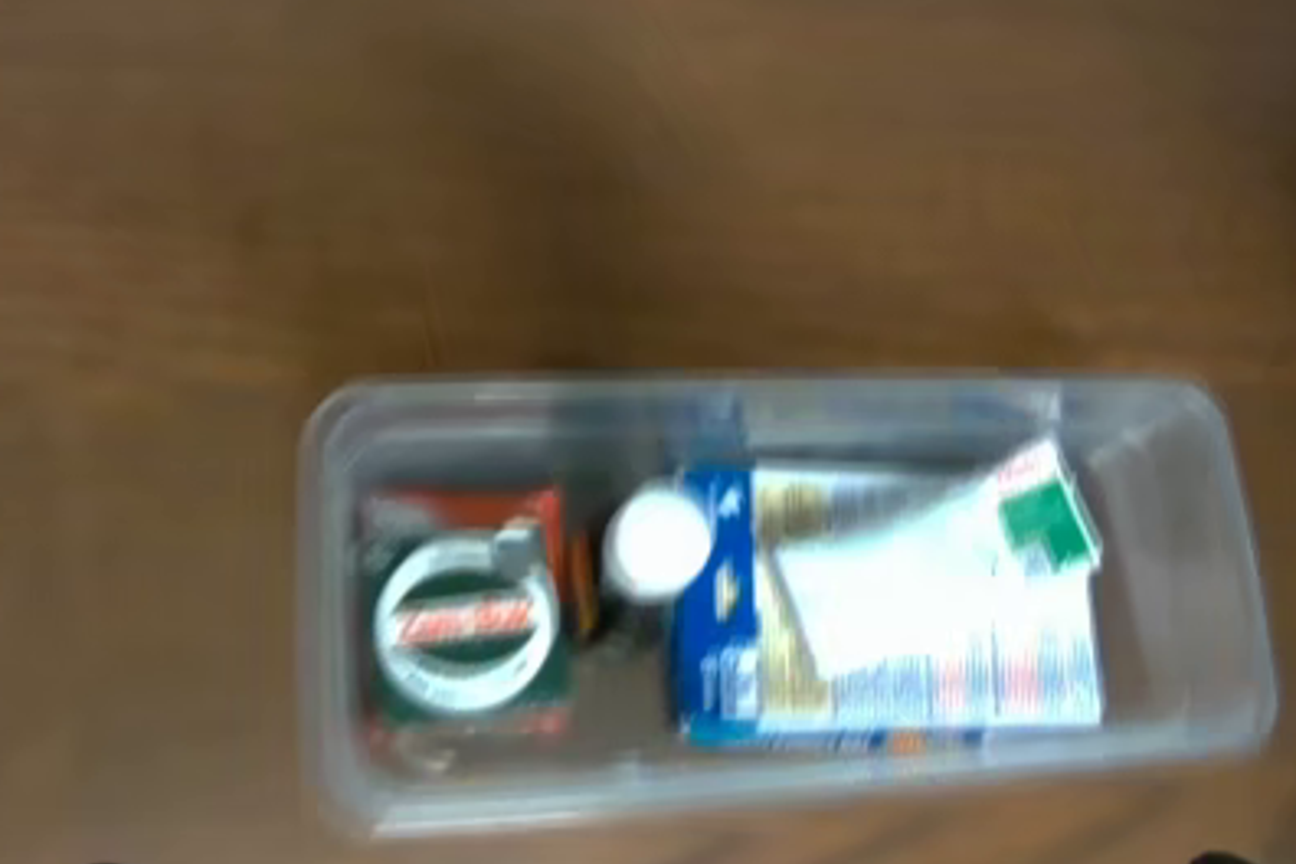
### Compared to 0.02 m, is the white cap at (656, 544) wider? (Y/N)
Y

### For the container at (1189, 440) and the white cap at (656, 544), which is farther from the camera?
I'd go with the container.

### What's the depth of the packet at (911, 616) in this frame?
0.385 m.

